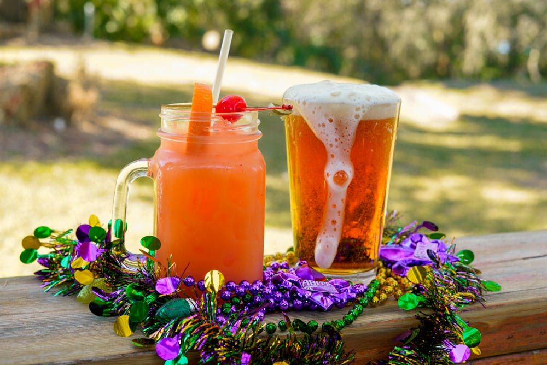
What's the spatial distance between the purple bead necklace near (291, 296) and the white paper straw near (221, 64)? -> I'd say 18.1 cm.
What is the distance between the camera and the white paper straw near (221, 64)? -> Maybe 67.0 cm.
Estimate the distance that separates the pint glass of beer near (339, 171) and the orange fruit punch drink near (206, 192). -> Somewhere around 10.4 cm.
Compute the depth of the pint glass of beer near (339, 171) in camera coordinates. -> Somewhere near 68.6 cm.
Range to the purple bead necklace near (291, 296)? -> 68.1 cm or so.
